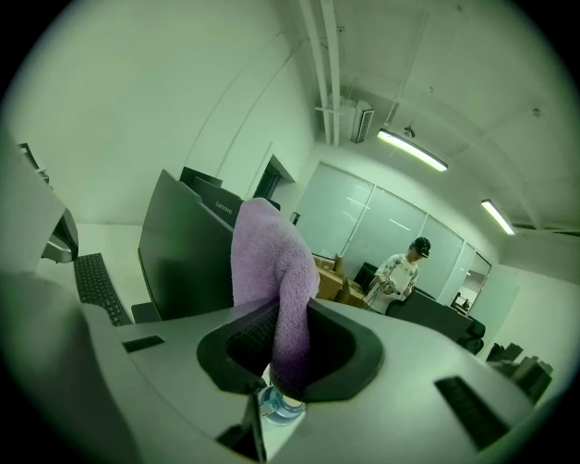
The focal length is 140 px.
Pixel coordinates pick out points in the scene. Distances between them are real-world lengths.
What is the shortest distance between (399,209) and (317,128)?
7.332 ft

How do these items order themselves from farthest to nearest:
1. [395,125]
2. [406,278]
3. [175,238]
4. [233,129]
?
1. [395,125]
2. [406,278]
3. [233,129]
4. [175,238]

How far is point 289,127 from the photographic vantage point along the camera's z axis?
64.13 inches

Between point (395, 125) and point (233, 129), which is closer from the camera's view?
point (233, 129)

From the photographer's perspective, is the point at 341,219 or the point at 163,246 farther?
the point at 341,219

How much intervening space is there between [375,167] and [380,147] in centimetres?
47.6

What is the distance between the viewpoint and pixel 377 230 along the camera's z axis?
2.330 m

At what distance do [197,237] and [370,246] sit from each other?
9.006 ft

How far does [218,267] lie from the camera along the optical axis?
0.164 metres

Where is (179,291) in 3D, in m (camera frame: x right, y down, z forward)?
(-0.200, 0.108, 0.204)

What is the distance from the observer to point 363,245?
7.923ft

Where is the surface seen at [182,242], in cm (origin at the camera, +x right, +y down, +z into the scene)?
(-19.0, 1.9, 21.1)

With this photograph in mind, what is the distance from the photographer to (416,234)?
2.091 m

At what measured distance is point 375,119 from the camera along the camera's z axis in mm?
2123

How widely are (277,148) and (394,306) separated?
207.7 centimetres

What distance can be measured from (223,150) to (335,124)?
184.1cm

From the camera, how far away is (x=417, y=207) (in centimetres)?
205.6

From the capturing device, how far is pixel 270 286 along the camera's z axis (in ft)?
0.361

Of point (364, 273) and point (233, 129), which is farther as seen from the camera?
point (364, 273)

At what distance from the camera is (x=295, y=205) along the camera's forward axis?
2.755 meters

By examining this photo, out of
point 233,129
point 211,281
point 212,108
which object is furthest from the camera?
point 233,129

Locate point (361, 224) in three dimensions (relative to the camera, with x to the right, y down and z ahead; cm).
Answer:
(133.0, -14.3, 241.4)

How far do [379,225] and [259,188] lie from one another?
2286 millimetres
